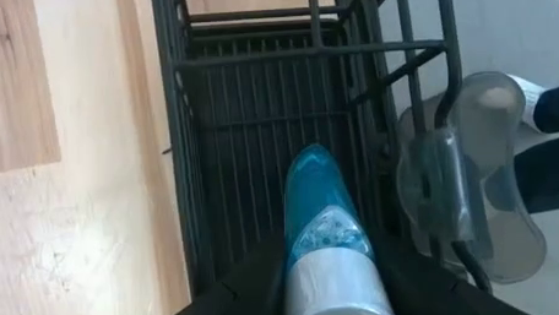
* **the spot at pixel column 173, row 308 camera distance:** 18 centimetres.
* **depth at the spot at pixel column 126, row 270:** 18 centimetres.
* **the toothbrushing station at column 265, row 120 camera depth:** 19 centimetres.
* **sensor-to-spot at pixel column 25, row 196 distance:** 18 centimetres.
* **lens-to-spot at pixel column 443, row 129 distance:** 11 centimetres.
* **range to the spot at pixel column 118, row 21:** 19 centimetres.
